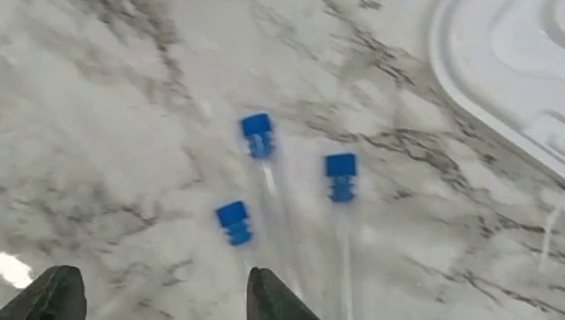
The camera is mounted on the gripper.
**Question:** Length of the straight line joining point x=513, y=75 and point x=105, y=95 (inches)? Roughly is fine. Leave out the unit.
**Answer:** 7

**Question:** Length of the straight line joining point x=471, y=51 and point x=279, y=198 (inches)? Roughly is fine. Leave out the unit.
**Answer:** 4

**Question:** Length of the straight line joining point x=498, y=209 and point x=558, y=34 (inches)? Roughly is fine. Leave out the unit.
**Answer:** 3

